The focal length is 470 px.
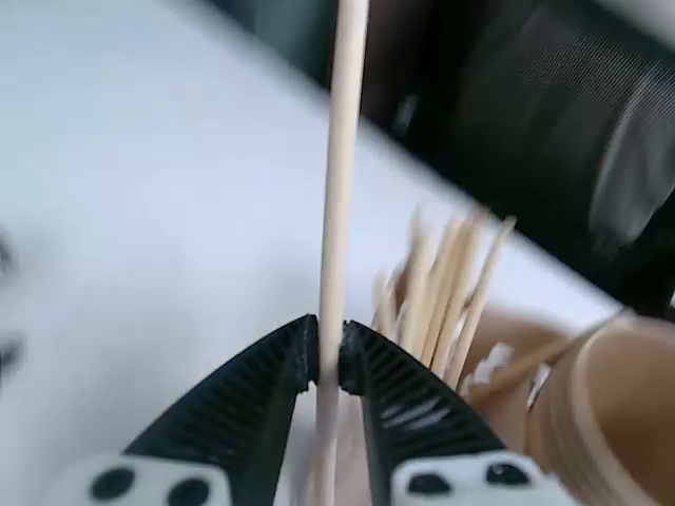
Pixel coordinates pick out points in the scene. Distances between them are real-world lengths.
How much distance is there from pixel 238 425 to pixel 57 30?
553 mm

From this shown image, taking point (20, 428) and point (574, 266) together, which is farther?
point (574, 266)

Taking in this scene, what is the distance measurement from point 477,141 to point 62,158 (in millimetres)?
540

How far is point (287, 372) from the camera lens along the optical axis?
0.11 m

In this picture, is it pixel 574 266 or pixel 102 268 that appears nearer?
pixel 102 268

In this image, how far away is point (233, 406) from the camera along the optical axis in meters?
0.10

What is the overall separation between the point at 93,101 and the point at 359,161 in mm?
254

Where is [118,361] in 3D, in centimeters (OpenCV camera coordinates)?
(-14.8, 6.9, 30.8)

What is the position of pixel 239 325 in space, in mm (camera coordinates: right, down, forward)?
(-78, 52, 343)

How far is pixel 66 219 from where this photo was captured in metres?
0.36

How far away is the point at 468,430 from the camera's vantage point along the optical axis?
0.09 metres

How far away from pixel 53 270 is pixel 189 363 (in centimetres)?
11.9

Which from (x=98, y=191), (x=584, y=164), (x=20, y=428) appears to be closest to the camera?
(x=20, y=428)

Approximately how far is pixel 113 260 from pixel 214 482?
31.7cm

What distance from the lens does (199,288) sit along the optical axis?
0.35 m

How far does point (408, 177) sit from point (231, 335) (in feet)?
0.83

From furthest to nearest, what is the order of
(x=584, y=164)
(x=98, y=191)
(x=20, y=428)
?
(x=584, y=164)
(x=98, y=191)
(x=20, y=428)

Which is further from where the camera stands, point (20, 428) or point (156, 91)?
point (156, 91)

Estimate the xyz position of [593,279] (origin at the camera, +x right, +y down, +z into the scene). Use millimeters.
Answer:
(378, 41, 736)

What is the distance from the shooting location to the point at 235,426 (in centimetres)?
9.0

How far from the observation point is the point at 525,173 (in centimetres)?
68.9

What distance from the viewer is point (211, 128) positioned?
458 millimetres

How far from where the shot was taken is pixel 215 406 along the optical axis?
95 mm
